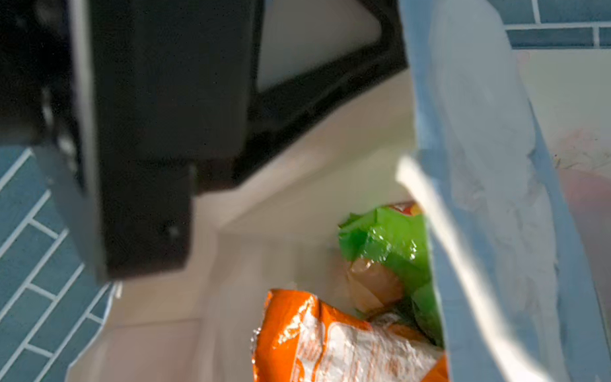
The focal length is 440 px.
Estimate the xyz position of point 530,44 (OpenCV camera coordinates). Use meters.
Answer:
(0.282, -0.167, 0.558)

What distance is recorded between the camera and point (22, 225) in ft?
1.891

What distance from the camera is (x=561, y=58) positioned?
49.2cm

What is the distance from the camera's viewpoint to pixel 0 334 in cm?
57.4

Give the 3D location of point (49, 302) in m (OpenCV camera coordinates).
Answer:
(-0.326, 0.139, 0.605)

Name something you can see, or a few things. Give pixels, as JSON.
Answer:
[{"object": "green packet", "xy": [386, 245]}]

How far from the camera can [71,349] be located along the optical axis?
0.628m

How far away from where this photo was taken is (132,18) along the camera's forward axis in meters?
0.069

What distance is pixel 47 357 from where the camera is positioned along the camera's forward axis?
61.1 centimetres

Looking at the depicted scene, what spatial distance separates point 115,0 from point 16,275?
0.616 metres

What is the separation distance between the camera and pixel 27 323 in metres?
0.591

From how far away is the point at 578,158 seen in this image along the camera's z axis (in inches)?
16.03
